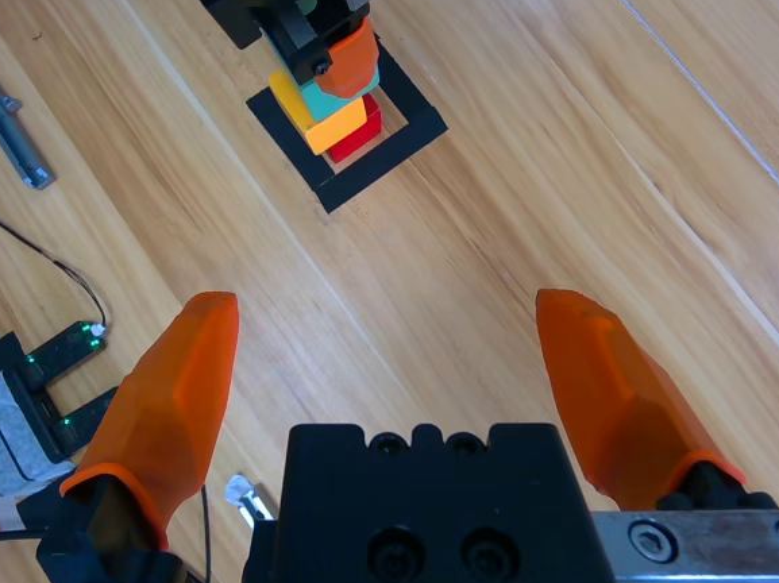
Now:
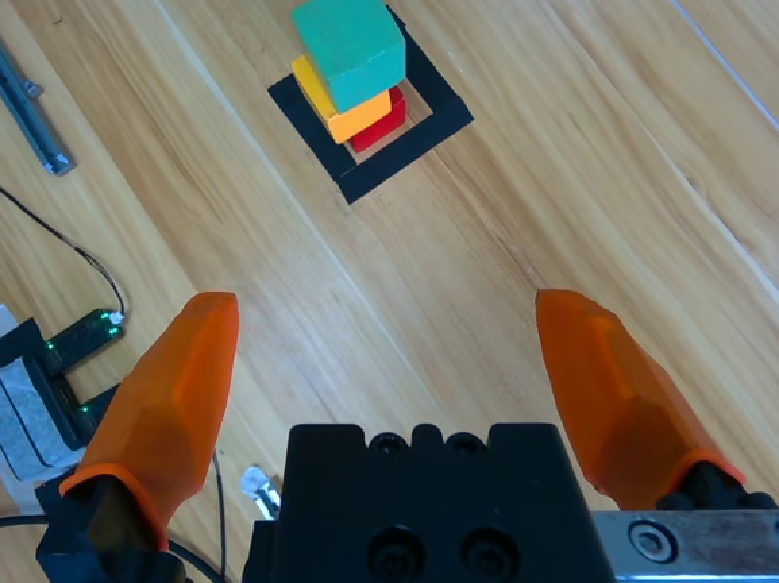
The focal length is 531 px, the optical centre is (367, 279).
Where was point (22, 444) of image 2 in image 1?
[3, 459]
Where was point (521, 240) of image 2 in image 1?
[497, 246]
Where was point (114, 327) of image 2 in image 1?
[95, 339]
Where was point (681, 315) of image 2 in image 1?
[651, 315]
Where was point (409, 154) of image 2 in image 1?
[386, 163]
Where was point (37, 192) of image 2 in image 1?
[16, 206]
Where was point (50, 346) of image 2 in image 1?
[31, 359]
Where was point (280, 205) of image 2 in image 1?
[260, 215]
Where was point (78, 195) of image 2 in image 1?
[59, 208]
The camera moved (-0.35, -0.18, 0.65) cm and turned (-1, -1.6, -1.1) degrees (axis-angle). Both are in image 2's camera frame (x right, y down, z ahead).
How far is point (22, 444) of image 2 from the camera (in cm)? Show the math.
Same point in image 1: (3, 459)
Lens distortion: small
With the camera's turn undone = (3, 459) rotated by (1, 1.6, 1.1) degrees = (23, 439)
Disparity in y = 439 - 444 = -5 px, too small to triangulate
Depth by eye ≈ 34.3 cm
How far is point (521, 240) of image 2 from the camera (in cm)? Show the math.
Same point in image 1: (497, 246)
Lens distortion: small
With the camera's turn undone = (497, 246) rotated by (1, 1.6, 1.1) degrees = (514, 239)
Disparity in x = 514 - 521 = -7 px, too small to triangulate
Depth by eye ≈ 34.7 cm
